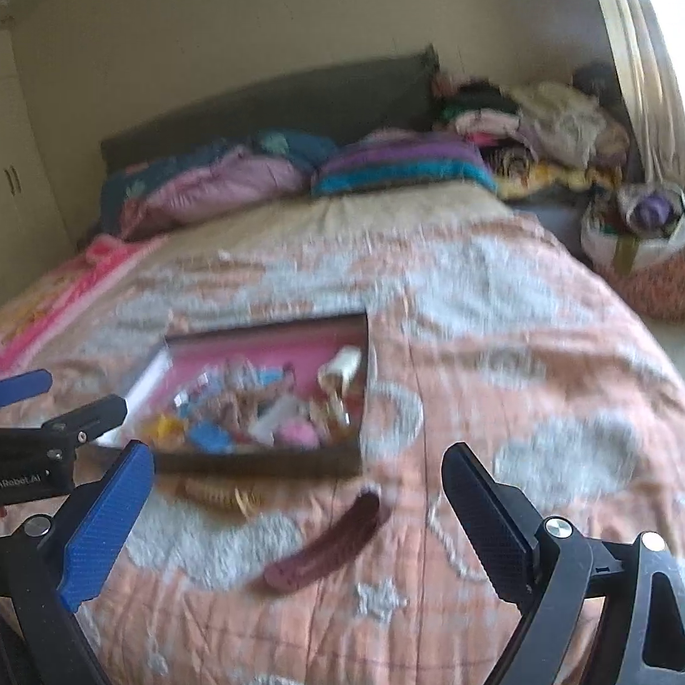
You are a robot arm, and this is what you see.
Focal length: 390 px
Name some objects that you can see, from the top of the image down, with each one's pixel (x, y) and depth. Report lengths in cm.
pile of clothes: [534, 139]; 125.4 cm
purple and teal pillow: [393, 159]; 115.6 cm
pink pillow: [240, 179]; 137.7 cm
shallow pink box: [308, 344]; 49.3 cm

